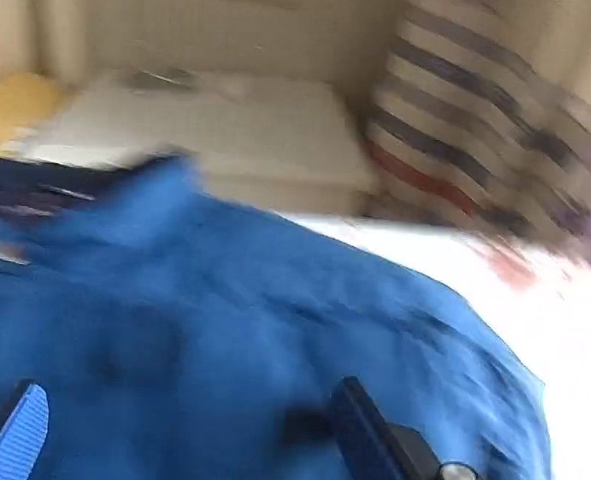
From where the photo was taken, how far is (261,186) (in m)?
0.676

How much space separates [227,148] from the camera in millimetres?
690

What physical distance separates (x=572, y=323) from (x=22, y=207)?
1.285ft

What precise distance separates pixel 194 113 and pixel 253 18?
11.79 inches

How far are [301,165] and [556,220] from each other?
1.305 ft

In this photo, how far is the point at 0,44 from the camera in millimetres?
798

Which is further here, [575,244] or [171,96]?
[171,96]

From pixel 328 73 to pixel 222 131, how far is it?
383 mm

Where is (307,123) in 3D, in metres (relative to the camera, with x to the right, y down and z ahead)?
(0.027, -0.208, 0.805)

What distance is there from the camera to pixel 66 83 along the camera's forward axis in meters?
0.874

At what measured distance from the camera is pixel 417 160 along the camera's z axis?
73.5cm

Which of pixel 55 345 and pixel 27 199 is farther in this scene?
pixel 27 199

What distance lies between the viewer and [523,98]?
1.780ft

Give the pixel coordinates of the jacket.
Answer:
(155, 375)

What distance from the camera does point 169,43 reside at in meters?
0.897

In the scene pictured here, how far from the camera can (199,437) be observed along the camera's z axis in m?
0.135

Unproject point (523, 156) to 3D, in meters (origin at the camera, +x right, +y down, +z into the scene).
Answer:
(0.310, -0.112, 0.547)

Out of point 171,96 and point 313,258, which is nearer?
point 313,258
